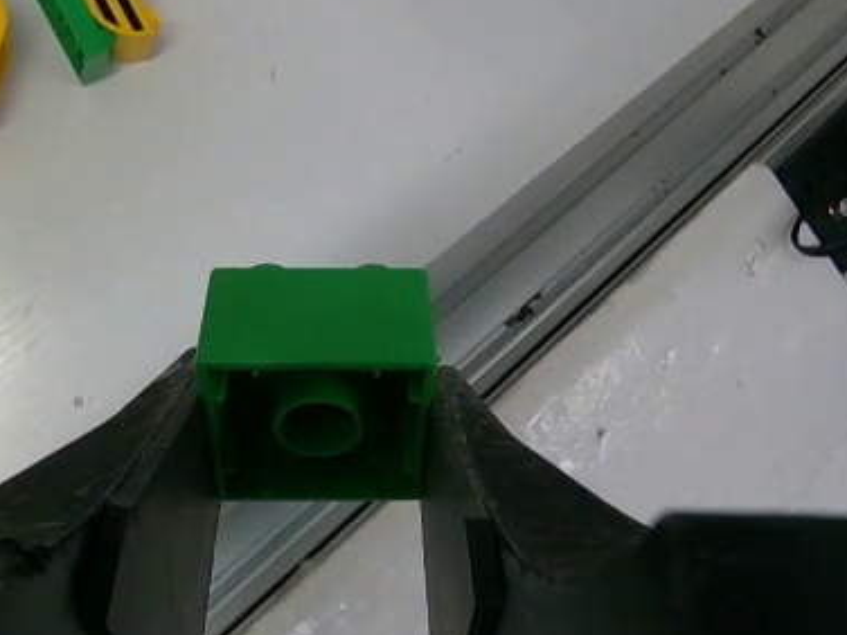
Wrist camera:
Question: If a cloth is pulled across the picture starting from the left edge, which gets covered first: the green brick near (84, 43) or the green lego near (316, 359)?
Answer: the green brick

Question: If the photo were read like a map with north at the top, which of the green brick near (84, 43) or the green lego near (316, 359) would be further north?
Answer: the green brick

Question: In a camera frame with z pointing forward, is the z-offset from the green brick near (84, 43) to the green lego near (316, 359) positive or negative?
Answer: negative

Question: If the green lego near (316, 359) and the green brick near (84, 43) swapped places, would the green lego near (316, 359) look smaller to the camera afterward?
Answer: yes

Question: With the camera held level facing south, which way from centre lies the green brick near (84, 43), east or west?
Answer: east

